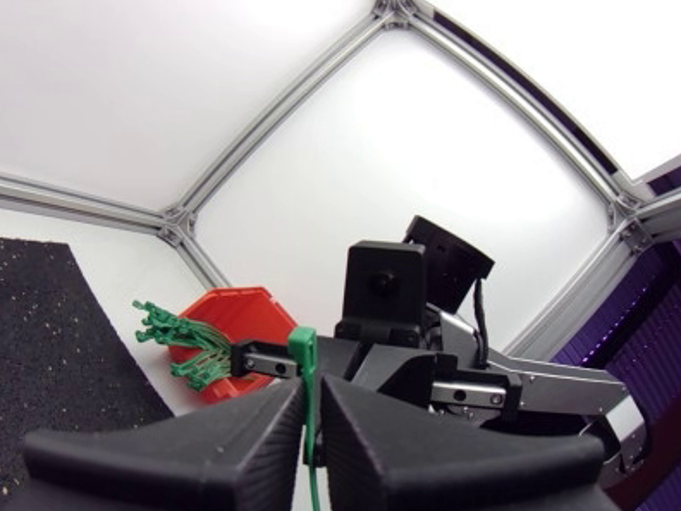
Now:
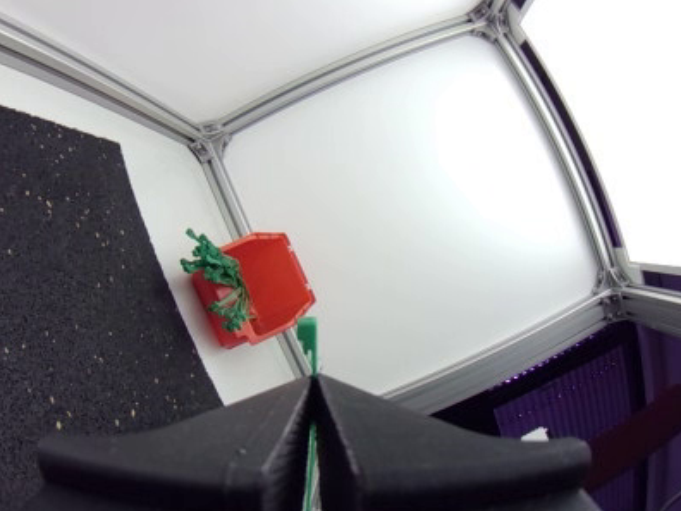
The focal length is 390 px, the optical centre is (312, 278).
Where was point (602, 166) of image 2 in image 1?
[561, 95]
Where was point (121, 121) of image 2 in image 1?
[74, 226]
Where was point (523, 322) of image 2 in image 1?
[548, 294]
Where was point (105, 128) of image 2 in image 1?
[54, 233]
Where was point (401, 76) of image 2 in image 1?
[333, 97]
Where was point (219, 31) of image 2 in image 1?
[134, 116]
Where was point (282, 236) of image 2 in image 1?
[260, 290]
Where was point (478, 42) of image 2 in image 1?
[395, 34]
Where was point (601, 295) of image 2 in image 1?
[618, 230]
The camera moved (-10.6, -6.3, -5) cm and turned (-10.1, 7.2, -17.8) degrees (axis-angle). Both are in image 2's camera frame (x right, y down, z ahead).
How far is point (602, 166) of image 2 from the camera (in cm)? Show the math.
Same point in image 1: (561, 95)
Lens distortion: too large to triangulate
Depth ≈ 62.7 cm
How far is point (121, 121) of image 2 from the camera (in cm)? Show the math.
Same point in image 1: (74, 226)
Lens distortion: too large to triangulate
Depth ≈ 53.7 cm
